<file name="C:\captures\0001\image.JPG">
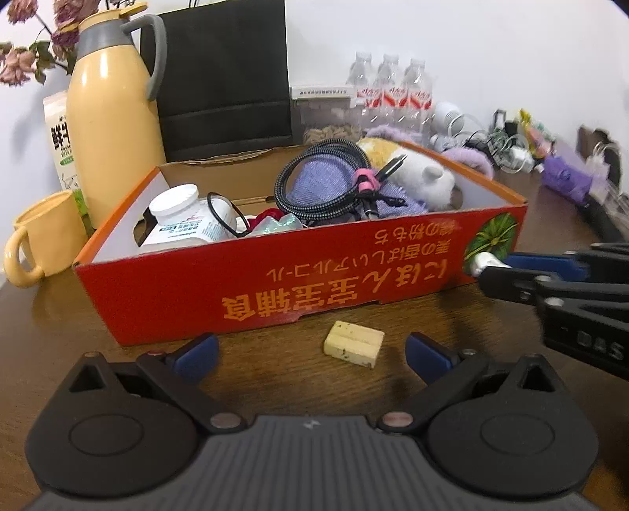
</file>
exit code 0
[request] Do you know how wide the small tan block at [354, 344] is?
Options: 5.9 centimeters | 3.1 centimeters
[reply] 3.1 centimeters
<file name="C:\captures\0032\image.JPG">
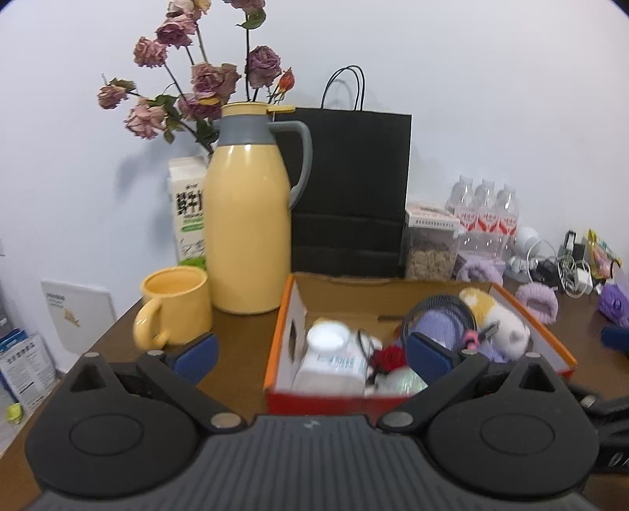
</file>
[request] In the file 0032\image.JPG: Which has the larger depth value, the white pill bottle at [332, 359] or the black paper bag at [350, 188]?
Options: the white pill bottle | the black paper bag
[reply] the black paper bag
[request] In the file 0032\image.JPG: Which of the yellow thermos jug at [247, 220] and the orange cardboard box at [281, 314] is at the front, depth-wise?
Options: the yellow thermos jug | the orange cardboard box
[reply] the orange cardboard box
